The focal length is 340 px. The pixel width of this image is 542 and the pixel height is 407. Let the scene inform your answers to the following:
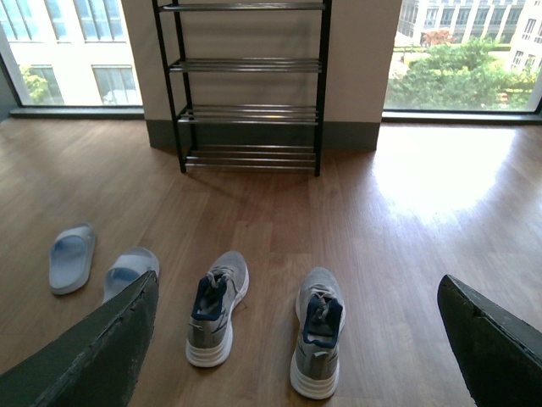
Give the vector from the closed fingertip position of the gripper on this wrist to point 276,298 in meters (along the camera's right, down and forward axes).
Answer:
(0.004, 0.178, 0.647)

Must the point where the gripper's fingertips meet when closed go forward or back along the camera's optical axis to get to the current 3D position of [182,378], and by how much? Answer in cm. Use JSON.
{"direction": "forward", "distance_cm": 50.8}

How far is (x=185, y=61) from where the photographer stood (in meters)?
1.229

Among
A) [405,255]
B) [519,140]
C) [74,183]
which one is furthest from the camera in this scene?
[519,140]

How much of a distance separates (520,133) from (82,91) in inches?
89.90

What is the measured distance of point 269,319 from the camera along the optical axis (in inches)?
27.84

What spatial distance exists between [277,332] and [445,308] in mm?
631

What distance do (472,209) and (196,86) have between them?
1066mm

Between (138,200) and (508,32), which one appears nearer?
(138,200)

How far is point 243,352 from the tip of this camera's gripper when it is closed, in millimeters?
612

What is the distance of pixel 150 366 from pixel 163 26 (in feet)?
3.604

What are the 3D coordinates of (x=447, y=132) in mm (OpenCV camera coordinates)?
(844, -359, 1605)

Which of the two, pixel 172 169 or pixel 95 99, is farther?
pixel 95 99

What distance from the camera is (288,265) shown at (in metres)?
0.825

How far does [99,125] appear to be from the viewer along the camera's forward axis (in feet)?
5.639

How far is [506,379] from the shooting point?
2.91 inches

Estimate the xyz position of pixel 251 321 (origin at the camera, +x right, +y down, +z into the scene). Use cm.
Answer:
(-4.1, 23.9, 70.5)

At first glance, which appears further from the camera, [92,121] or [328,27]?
[92,121]

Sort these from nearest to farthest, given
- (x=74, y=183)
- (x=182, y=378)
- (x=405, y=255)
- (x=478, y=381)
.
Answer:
(x=478, y=381) < (x=182, y=378) < (x=405, y=255) < (x=74, y=183)

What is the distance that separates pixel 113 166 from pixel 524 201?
57.17 inches

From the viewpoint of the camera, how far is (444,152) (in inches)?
55.11

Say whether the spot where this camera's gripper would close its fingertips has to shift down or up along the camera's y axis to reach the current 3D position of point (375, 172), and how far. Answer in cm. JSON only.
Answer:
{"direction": "up", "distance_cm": 15.3}

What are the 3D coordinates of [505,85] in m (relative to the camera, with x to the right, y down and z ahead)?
(1.201, -0.628, 1.715)

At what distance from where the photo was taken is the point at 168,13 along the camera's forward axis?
1159 mm

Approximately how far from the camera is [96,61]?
5.871ft

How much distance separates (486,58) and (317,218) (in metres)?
1.381

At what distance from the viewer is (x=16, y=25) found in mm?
1725
